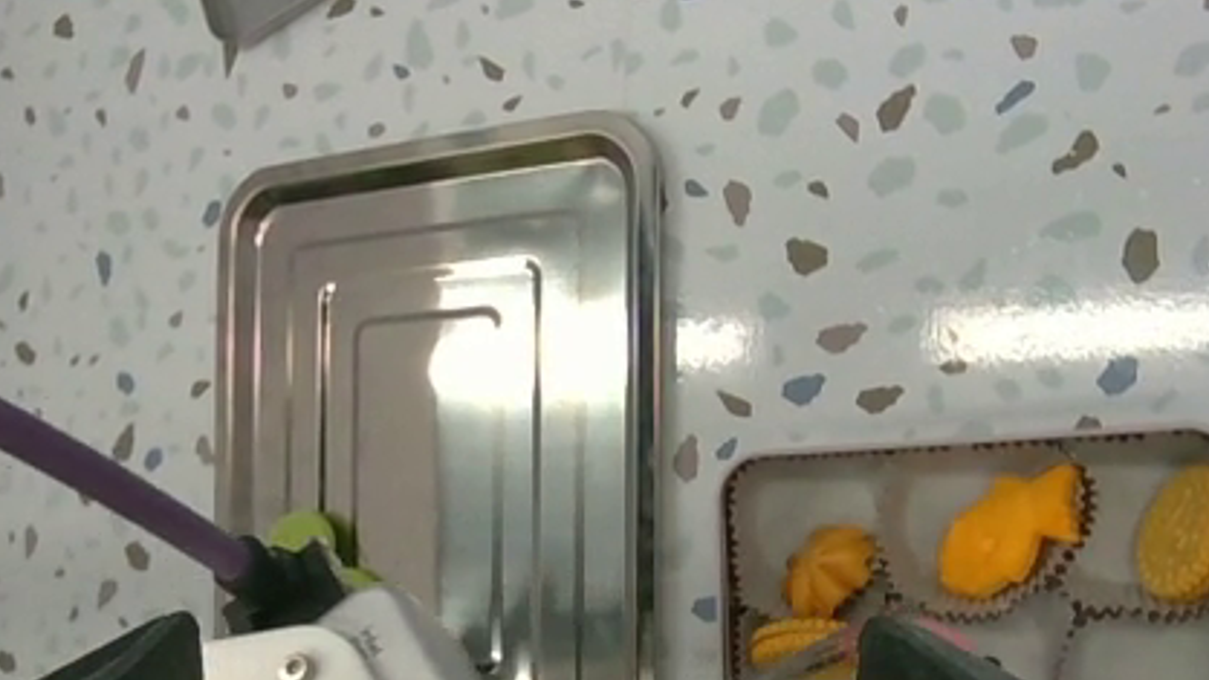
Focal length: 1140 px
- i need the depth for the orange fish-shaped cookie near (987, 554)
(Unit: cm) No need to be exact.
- 42 cm.
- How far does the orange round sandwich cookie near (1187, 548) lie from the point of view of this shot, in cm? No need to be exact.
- Depth: 38 cm.
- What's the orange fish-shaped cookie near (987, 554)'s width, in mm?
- Close to 31 mm.
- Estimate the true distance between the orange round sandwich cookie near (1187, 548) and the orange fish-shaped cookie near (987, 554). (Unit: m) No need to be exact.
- Roughly 0.07 m in a straight line.
